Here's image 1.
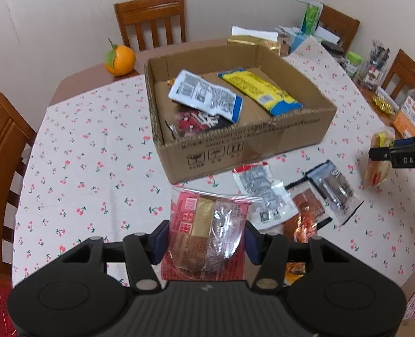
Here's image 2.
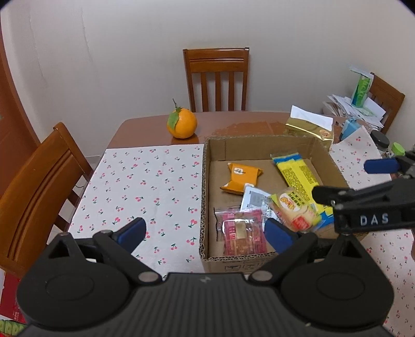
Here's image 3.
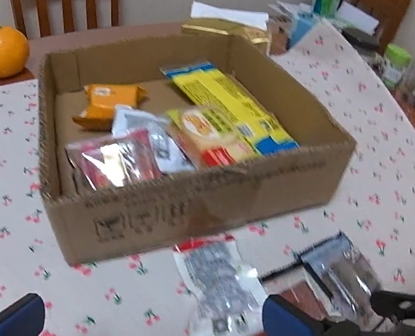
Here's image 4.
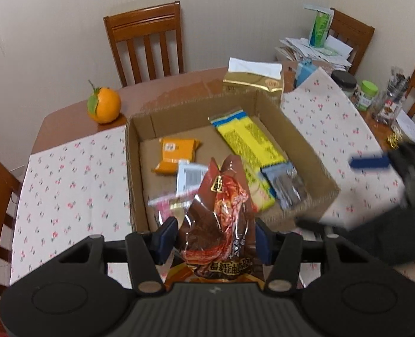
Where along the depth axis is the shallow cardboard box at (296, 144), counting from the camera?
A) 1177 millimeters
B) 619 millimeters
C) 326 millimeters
C
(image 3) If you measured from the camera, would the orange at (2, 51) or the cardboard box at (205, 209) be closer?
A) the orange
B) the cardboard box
B
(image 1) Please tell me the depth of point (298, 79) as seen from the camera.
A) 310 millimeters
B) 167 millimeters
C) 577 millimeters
A
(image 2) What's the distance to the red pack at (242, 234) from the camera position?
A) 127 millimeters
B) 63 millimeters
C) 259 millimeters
C
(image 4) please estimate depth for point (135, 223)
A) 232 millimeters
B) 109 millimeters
A
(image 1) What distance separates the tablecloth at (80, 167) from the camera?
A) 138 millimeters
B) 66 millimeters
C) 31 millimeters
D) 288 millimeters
D
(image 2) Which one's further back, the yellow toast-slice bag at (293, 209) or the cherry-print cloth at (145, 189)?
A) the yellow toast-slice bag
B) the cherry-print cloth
B
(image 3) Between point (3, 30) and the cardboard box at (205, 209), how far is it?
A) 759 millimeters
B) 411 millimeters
B
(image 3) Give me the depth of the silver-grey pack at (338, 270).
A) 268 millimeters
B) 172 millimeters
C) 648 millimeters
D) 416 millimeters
A
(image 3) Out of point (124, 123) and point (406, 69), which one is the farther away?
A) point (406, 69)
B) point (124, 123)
A
